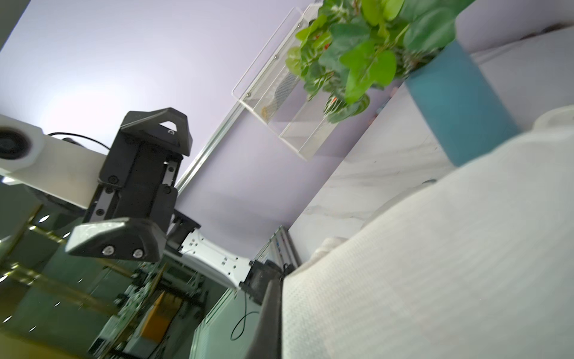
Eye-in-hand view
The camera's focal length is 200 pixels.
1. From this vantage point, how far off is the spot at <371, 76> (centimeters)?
20.7 cm.
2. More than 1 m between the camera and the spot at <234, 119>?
No.
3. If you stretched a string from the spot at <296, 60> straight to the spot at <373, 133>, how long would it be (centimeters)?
47.0 cm.
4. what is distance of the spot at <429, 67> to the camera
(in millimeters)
276 mm.
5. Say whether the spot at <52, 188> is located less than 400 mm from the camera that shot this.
Yes.
